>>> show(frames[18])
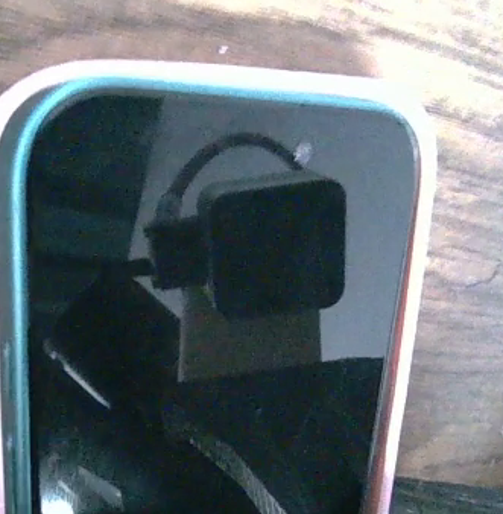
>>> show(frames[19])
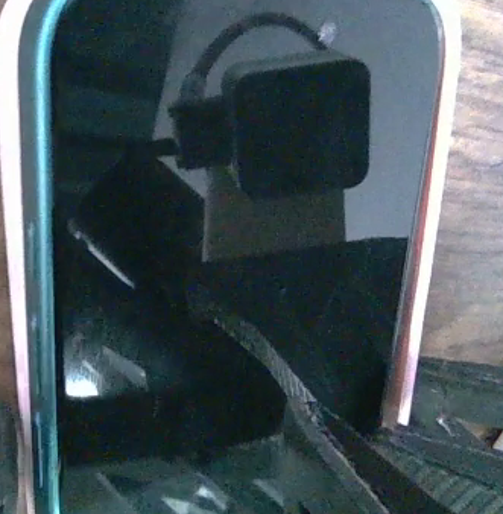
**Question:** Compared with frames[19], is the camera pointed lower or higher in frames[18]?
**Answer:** higher

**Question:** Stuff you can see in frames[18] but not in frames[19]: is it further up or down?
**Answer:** up

